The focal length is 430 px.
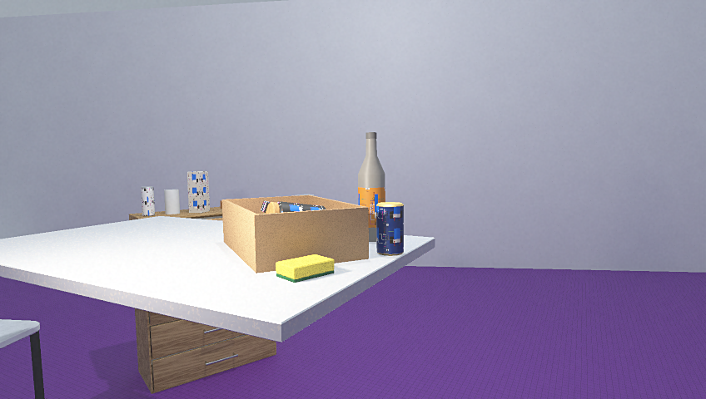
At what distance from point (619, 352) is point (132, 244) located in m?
2.385

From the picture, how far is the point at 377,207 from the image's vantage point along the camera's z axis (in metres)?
1.030

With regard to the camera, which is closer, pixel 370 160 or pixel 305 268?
pixel 305 268

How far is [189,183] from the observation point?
81.16 inches

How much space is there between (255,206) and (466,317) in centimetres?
200.0

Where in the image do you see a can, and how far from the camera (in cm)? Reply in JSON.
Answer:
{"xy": [390, 229], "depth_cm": 101.4}

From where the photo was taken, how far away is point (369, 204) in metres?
1.184

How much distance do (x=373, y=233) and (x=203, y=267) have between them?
46.0cm

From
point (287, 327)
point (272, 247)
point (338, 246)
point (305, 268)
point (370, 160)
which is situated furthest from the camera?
point (370, 160)

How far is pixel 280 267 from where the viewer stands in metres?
0.842

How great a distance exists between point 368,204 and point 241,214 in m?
0.358

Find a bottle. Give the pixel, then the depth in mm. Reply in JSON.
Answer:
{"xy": [371, 183], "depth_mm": 1178}

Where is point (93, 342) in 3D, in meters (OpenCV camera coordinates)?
(-1.477, 0.818, 2.468)

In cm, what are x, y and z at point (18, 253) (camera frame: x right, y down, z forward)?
(-84.2, 13.7, 109.2)

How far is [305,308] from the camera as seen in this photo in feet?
2.203

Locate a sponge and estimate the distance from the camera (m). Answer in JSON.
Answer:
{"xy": [305, 268], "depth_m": 0.825}

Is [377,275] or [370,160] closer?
[377,275]

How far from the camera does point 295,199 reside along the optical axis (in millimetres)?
1295

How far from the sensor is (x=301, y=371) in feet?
6.909

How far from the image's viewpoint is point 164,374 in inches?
76.35
